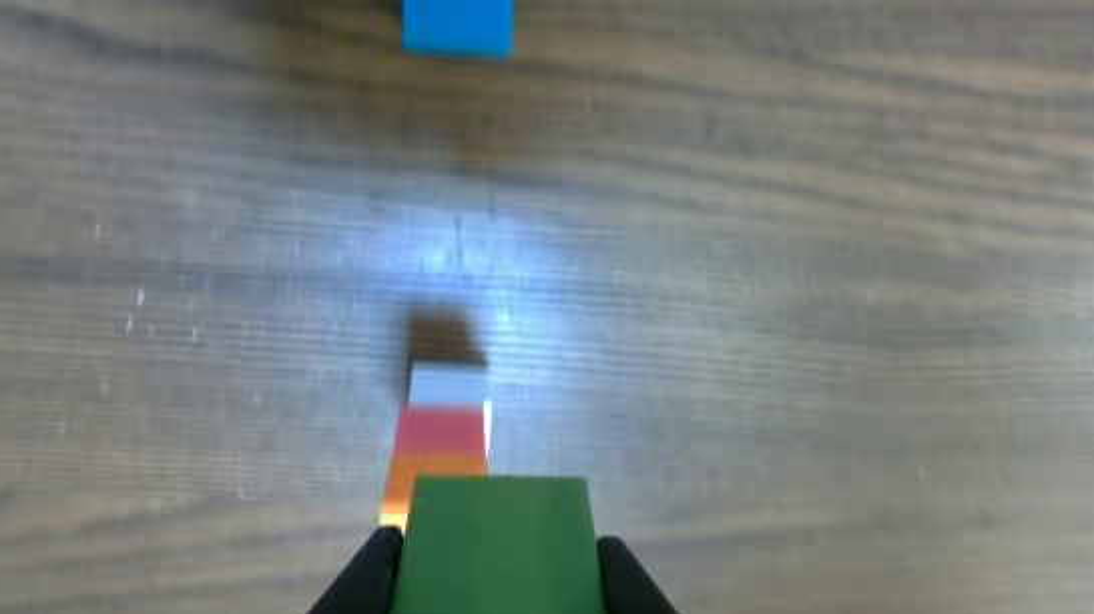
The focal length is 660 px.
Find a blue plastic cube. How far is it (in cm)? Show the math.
Position in the image: (446, 37)
Opposite edges: (404, 29), (512, 29)
Size in the image = 512 − 404 = 108 px
Physical size ≈ 2.5 cm
Depth = focal length × physical size ÷ size in the image = 660 × 2.5 ÷ 108 = 15.3 cm
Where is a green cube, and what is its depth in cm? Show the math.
Position in the image: (500, 602)
Opposite edges: (394, 599), (601, 599)
Size in the image = 601 − 394 = 207 px
Physical size ≈ 2.6 cm
Depth = focal length × physical size ÷ size in the image = 660 × 2.6 ÷ 207 = 8.3 cm
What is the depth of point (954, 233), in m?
0.21
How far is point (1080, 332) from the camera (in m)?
0.23
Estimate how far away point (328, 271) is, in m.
0.21
